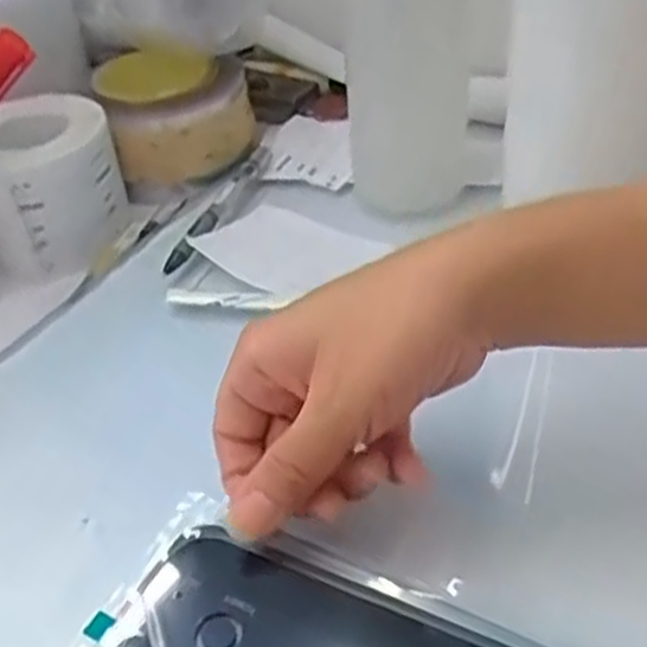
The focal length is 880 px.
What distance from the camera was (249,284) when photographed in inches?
18.98

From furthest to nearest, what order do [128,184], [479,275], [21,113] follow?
[128,184] > [21,113] > [479,275]

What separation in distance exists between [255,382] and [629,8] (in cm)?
26.4

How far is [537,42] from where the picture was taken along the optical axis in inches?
18.02

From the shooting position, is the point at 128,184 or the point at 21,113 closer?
the point at 21,113

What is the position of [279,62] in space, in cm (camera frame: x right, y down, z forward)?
(-3.4, -20.1, 67.9)

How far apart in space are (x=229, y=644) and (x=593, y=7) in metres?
0.337

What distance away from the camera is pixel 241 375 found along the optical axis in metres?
0.327

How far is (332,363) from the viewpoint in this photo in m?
0.300

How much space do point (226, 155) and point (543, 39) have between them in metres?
0.215

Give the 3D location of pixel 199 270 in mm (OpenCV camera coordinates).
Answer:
(-69, -29, 490)

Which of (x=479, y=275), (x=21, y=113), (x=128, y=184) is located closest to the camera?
(x=479, y=275)

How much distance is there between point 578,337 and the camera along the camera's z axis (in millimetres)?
329

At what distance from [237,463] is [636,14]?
11.32 inches

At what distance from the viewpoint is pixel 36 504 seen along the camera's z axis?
39.5cm

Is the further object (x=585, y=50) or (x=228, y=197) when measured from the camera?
(x=228, y=197)

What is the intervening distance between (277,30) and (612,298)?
0.434 meters

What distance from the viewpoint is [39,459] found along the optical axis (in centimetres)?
41.2

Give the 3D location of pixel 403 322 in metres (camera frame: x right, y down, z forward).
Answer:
(0.026, 0.000, 0.290)

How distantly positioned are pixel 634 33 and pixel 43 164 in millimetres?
321

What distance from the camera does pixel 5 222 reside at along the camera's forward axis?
498 millimetres

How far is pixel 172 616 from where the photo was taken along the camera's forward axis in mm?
304

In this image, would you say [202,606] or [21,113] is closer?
[202,606]
